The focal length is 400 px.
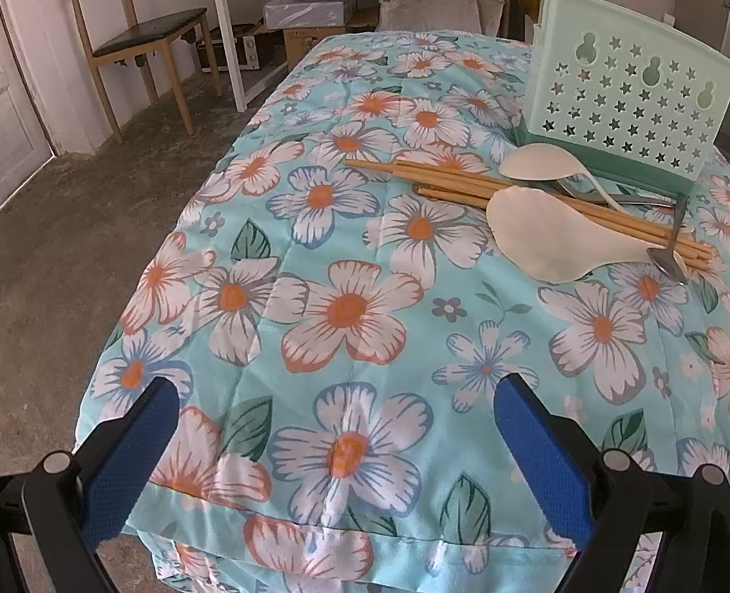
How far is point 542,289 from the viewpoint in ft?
0.67

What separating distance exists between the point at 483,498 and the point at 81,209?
1.37 m

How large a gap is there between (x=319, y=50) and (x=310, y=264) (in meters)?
0.42

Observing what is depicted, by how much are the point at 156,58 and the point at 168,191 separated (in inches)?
35.73

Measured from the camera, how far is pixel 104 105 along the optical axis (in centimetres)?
112.5

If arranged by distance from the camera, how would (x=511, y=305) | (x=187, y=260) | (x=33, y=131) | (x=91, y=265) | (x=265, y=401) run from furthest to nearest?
(x=33, y=131) → (x=91, y=265) → (x=187, y=260) → (x=511, y=305) → (x=265, y=401)

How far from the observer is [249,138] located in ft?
1.03

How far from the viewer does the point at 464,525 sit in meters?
0.14

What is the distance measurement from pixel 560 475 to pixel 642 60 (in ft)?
0.96

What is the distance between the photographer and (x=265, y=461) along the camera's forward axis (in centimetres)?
15.4

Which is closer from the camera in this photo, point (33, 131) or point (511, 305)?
point (511, 305)

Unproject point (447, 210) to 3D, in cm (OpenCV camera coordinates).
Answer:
(5.2, -5.3, 23.8)

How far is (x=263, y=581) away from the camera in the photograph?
13.9 cm

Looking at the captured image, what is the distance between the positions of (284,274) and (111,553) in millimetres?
703

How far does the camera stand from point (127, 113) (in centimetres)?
135.4

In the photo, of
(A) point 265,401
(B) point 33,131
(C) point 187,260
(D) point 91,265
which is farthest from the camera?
(B) point 33,131

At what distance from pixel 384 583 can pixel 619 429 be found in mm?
126

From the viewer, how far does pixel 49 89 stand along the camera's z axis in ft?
3.35

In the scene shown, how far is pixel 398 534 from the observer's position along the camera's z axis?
13.8 cm

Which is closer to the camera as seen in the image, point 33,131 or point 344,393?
point 344,393

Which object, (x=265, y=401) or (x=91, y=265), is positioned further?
(x=91, y=265)

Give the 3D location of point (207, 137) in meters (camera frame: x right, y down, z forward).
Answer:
(-0.552, -0.559, 1.242)

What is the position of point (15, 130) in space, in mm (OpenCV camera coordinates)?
(-1401, -649, 1018)
